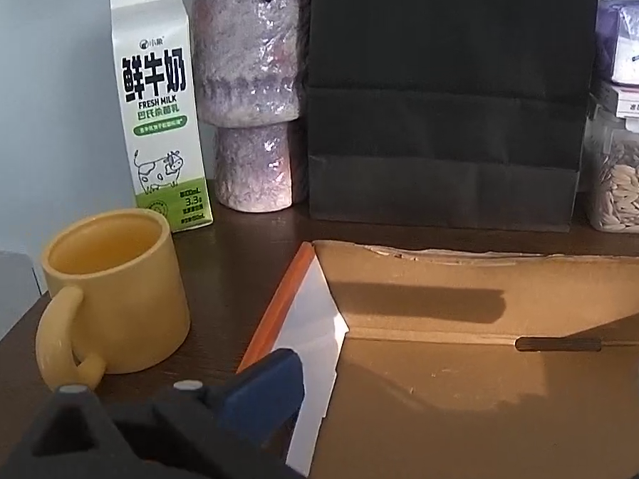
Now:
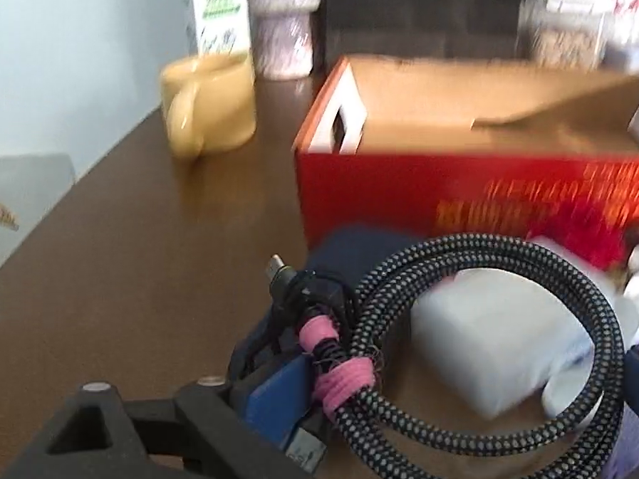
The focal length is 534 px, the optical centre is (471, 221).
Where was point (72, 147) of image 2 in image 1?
[29, 250]
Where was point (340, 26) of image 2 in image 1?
[325, 151]
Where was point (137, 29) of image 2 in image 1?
[89, 122]
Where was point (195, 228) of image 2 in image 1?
out of view
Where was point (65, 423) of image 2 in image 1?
on the gripper
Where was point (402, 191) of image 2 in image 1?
out of view
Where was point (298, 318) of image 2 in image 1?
out of view
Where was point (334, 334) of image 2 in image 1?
out of view
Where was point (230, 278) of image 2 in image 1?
out of view
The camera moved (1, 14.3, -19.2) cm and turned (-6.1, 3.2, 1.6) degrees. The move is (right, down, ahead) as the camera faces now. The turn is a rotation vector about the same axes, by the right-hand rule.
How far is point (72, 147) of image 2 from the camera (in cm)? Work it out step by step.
Match in image 1: (29, 250)
Lens distortion: too large to triangulate
Depth ~ 79.5 cm
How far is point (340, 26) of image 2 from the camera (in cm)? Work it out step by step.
Match in image 1: (325, 151)
Lens distortion: too large to triangulate
Depth ~ 65.5 cm
